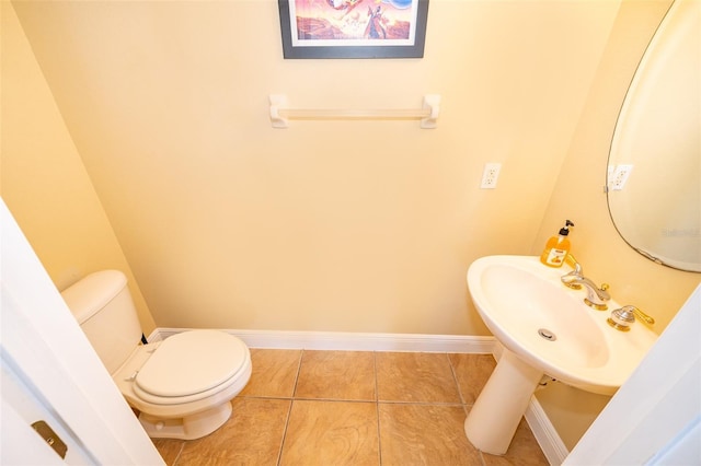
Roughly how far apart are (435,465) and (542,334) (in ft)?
2.42

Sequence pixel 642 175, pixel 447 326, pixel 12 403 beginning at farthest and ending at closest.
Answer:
pixel 447 326, pixel 642 175, pixel 12 403

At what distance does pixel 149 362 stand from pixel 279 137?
3.60ft

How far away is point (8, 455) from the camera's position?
1.15 feet

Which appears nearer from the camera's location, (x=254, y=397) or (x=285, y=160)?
(x=285, y=160)

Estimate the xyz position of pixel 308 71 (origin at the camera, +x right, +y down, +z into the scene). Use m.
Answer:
(-0.16, -0.61, 1.02)

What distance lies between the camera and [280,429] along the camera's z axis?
129 centimetres

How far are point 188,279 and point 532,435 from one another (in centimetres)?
189

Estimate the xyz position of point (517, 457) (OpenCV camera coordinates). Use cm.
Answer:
(74, 99, 119)

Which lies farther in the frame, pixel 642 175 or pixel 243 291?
pixel 243 291

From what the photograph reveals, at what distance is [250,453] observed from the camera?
1.20 m

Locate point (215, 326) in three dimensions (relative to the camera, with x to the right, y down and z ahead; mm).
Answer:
(-819, 567, 1635)

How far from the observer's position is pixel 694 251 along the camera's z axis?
2.34ft

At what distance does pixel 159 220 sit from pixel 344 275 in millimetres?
951

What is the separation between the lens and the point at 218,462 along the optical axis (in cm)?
117

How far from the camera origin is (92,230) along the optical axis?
4.10 feet

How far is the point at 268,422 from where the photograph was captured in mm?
1314

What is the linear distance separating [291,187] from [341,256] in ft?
1.40

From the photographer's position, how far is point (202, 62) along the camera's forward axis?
1015 millimetres

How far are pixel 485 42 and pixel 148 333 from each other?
220 centimetres

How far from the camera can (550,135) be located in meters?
1.11

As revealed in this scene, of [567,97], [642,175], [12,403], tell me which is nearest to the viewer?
[12,403]

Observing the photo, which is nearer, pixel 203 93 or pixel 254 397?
pixel 203 93
